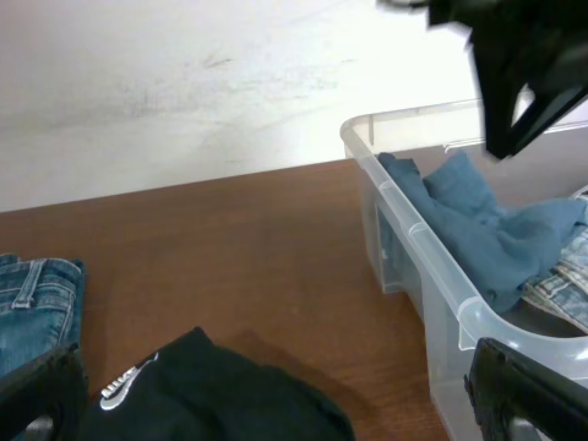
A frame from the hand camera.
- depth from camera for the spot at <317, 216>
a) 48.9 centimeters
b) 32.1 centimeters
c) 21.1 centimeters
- a
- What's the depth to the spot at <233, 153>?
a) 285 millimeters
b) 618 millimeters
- b
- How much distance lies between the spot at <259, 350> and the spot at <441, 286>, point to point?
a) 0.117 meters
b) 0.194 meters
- b
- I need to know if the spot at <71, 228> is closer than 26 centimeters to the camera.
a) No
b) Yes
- a
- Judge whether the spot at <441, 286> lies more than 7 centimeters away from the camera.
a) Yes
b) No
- a
